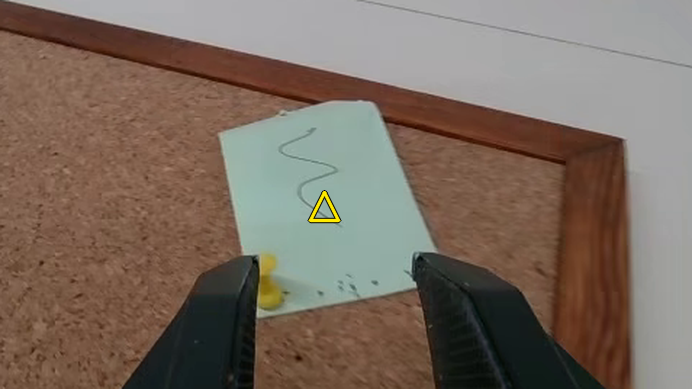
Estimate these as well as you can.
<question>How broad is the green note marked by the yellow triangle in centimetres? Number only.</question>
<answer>5.3</answer>
